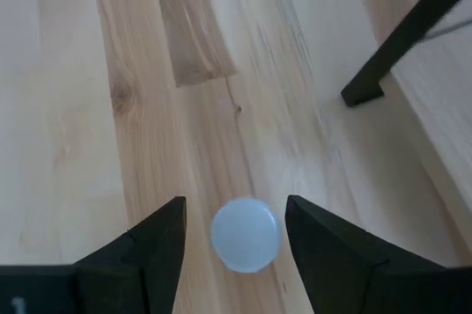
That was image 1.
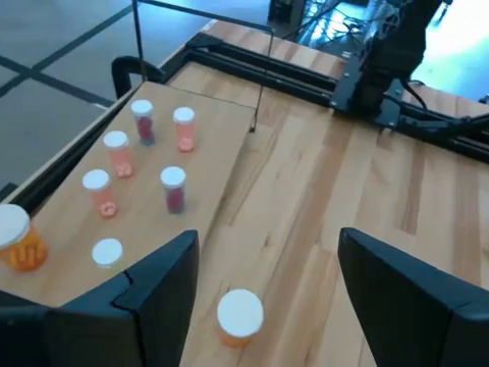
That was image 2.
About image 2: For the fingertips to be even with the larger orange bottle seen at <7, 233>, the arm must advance 168 millimetres.
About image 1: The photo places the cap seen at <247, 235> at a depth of 104 millimetres.
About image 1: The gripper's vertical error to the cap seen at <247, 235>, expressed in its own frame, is 7 millimetres down.
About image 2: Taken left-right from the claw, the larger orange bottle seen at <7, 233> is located 221 millimetres left.
